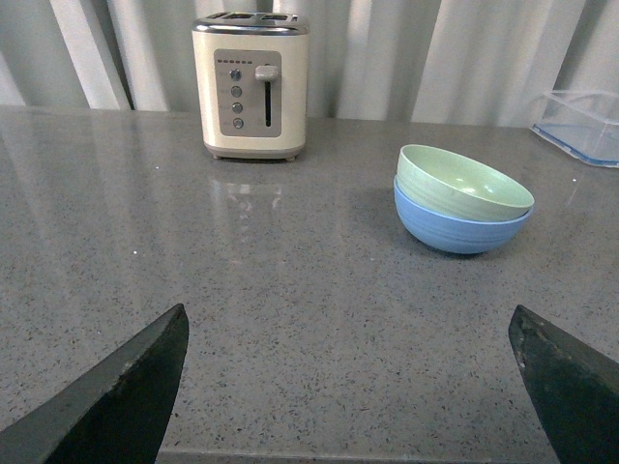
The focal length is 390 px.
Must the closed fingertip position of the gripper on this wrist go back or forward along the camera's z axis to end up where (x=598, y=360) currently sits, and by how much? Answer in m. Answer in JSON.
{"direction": "back", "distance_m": 0.024}

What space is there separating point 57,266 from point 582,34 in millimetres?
916

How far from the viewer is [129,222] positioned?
0.418 meters

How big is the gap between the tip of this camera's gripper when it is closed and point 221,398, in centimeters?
17.5

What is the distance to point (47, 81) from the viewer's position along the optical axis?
783mm

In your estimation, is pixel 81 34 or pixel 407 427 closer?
pixel 407 427

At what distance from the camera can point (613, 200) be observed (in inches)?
20.41

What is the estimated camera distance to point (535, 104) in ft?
2.504

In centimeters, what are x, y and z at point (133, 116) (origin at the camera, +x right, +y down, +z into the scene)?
(-34.5, -23.9, 75.5)

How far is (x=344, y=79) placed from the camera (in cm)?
75.5

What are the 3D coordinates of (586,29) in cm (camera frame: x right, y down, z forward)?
(51.2, -38.5, 70.6)

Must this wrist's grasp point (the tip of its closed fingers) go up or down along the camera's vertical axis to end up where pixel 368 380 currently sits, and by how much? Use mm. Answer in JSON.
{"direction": "down", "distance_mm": 74}

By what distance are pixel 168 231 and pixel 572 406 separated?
0.387 m

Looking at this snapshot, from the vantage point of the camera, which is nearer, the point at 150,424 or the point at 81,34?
the point at 150,424

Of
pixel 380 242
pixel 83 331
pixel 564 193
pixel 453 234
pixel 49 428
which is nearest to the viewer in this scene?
pixel 49 428

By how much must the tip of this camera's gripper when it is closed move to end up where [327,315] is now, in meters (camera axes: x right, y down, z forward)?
(0.006, 0.041, 0.208)

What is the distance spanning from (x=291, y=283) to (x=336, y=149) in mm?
355

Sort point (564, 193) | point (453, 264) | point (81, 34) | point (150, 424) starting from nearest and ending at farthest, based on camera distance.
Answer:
1. point (150, 424)
2. point (453, 264)
3. point (564, 193)
4. point (81, 34)

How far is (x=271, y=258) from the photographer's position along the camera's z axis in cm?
37.3

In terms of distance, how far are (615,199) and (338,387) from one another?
1.652ft

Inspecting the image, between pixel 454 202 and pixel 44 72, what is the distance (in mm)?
850

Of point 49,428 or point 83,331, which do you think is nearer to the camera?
point 49,428

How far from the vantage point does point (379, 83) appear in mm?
755

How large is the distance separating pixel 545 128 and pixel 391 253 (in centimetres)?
57.2

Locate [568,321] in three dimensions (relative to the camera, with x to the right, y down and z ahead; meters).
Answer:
(0.214, 0.069, 0.316)

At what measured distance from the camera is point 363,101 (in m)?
0.772

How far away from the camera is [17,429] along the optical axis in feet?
0.198
